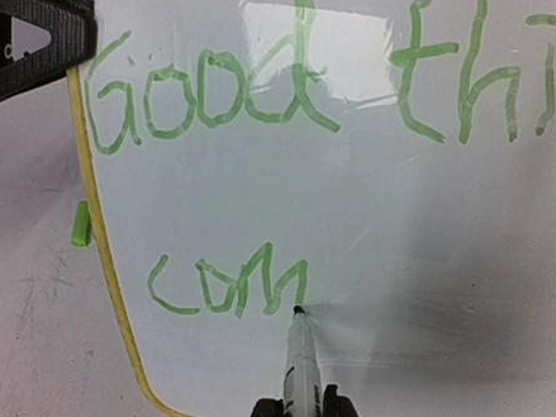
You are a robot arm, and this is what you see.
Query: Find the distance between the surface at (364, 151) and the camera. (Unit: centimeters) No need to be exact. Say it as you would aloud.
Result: twelve centimetres
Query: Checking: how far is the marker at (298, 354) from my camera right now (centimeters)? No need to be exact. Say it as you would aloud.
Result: twelve centimetres
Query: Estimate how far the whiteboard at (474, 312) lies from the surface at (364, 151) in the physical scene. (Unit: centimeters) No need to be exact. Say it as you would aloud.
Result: six centimetres
